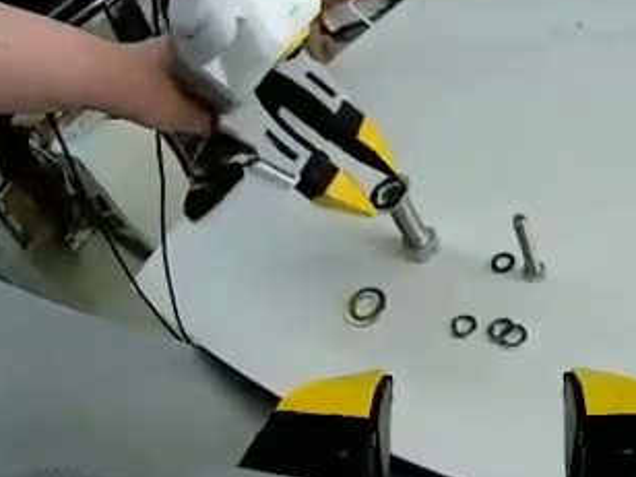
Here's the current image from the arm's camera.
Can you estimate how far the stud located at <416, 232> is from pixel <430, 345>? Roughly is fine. Around 9 cm
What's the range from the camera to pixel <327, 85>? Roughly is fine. Around 30 cm
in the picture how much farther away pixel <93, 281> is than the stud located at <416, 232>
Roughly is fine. Around 251 cm
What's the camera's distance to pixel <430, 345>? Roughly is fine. Around 30 cm
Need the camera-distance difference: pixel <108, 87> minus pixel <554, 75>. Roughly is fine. Around -19 cm
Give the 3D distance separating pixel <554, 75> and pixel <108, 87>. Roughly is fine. Around 47 cm
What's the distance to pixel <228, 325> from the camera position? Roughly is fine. Around 43 cm
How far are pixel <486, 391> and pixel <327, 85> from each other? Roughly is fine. Around 23 cm
